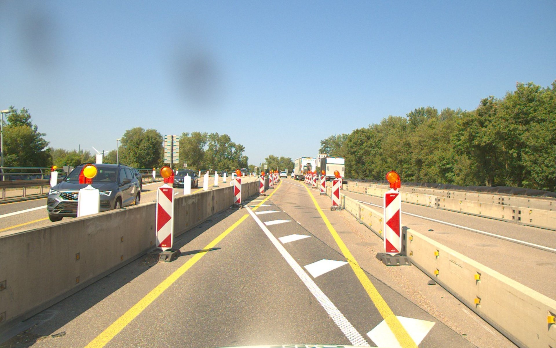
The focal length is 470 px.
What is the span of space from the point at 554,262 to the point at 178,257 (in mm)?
6675

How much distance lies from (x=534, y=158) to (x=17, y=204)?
1375 inches

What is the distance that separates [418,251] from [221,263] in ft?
11.1

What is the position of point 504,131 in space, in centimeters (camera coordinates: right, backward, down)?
(1817, -3829, -307)

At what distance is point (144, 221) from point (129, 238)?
2.70 ft

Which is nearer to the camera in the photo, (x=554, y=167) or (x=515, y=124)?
(x=554, y=167)

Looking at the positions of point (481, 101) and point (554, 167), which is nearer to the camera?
point (554, 167)

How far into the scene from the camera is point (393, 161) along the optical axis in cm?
7226

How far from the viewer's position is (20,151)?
31.5m

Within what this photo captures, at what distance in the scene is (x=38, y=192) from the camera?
85.8 ft

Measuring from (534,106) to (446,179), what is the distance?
638 inches

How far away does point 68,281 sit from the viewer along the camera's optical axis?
547cm

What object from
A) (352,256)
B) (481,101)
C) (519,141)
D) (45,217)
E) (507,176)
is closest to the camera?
(352,256)

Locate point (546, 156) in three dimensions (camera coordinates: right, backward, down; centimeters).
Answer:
(2007, -3552, -104)

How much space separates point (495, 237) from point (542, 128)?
3015 centimetres

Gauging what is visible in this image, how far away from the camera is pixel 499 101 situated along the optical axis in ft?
135

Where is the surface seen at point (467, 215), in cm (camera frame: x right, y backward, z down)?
(693, -1755, 159)

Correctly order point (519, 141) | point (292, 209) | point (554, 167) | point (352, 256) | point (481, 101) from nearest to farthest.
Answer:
point (352, 256)
point (292, 209)
point (554, 167)
point (519, 141)
point (481, 101)

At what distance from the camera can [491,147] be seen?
4337 cm

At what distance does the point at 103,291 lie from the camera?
5934mm

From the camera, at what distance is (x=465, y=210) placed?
18526 mm

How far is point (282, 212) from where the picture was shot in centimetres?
1835
